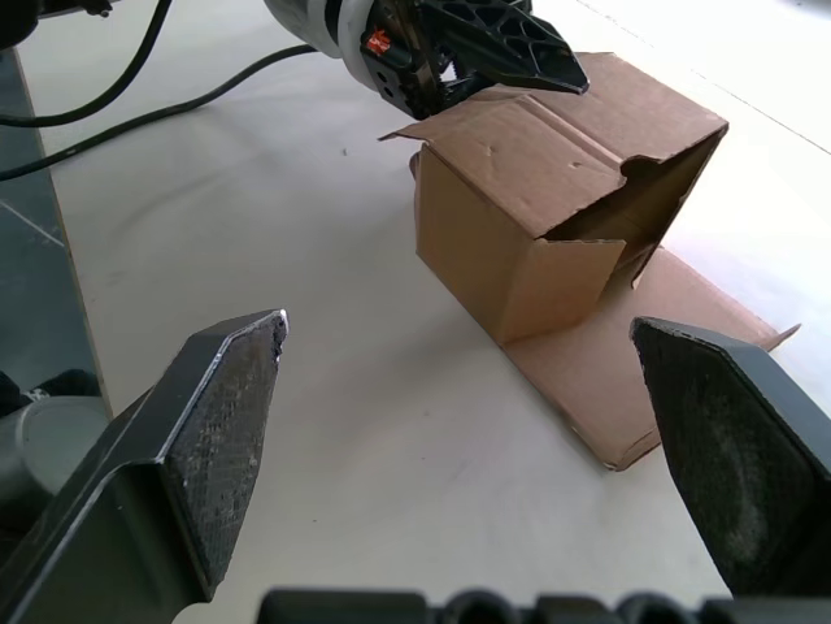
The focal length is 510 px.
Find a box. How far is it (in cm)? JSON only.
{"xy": [549, 194], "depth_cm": 17.8}
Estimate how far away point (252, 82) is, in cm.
33.9
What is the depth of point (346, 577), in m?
0.17
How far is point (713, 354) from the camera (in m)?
0.08
